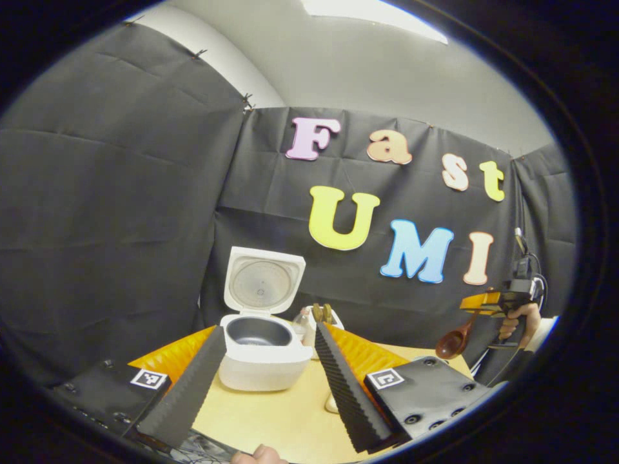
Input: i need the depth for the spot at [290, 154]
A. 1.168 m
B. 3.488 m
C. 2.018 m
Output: A
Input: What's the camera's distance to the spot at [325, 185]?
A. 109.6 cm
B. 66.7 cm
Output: A
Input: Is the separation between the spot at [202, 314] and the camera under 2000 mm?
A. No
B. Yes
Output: B
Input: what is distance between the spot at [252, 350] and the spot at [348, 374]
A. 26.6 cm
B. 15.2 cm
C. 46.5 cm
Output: C
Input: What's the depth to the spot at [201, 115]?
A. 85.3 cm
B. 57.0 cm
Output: A
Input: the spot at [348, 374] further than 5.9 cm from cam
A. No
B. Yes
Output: B
